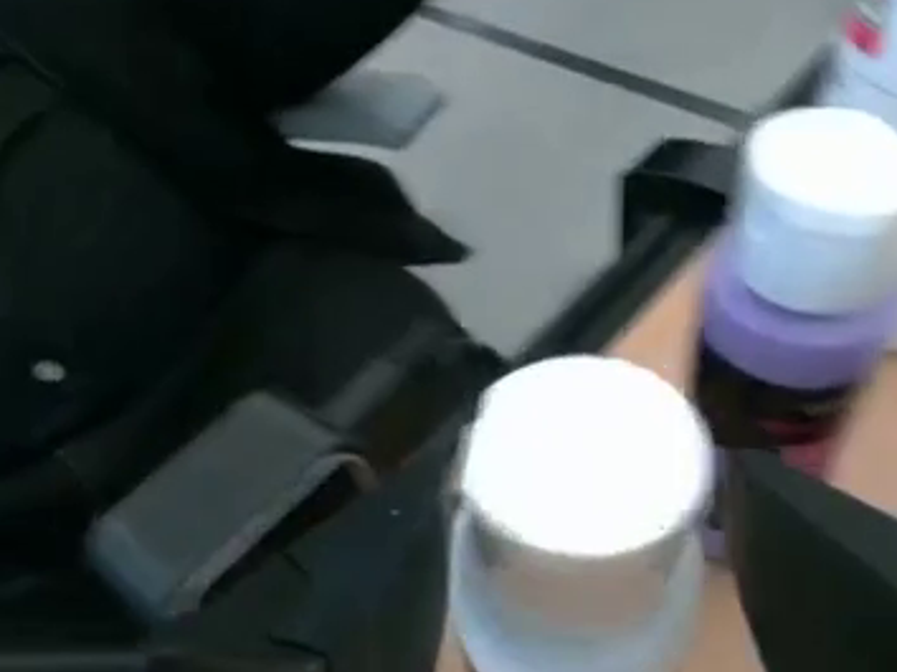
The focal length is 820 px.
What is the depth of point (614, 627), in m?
0.093
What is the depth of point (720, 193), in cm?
26.9
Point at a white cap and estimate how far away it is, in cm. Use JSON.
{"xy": [837, 186], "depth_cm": 11.9}
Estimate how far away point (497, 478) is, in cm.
8.6
